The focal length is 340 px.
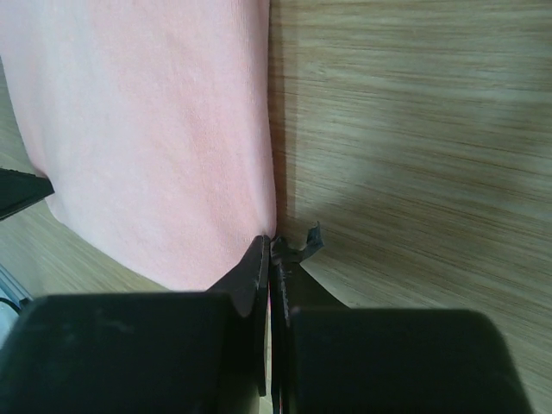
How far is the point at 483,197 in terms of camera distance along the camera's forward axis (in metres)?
0.10

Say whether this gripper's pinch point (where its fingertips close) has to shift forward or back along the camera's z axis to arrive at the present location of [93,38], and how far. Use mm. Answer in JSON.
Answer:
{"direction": "forward", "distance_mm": 27}

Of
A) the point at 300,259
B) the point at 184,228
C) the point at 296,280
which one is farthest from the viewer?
the point at 184,228

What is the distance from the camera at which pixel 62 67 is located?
0.21 meters

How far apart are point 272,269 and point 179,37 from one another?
0.10 metres

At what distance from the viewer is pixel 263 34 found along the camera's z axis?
121mm

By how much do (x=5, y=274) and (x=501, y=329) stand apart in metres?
0.72

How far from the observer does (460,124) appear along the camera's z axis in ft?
0.31

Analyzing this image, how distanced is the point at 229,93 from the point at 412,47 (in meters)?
0.07

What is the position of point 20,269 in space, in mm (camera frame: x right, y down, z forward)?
(-384, 94, 499)

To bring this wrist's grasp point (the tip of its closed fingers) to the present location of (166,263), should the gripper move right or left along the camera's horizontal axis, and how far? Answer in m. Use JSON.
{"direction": "left", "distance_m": 0.064}

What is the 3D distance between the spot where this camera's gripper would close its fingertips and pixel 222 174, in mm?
39

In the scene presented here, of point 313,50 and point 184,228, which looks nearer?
point 313,50

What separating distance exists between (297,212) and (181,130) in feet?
0.22

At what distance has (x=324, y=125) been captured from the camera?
12.1 centimetres

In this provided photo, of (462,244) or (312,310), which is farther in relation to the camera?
(462,244)

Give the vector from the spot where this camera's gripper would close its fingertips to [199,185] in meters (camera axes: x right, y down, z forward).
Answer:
(-0.034, -0.028, 0.013)

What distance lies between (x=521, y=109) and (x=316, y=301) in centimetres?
7.2

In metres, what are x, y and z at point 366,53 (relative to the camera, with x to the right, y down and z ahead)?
(0.028, -0.048, 0.104)

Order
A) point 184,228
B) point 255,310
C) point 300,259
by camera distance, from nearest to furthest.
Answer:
1. point 255,310
2. point 300,259
3. point 184,228

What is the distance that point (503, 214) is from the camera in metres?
0.10

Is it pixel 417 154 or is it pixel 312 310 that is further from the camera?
pixel 417 154

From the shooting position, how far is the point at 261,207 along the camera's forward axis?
5.60 inches

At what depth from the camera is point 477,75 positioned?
8.9 centimetres

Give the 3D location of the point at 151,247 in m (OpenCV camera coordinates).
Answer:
(-0.078, 0.025, 0.208)

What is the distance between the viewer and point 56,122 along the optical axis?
0.768ft

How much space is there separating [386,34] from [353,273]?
8.5cm
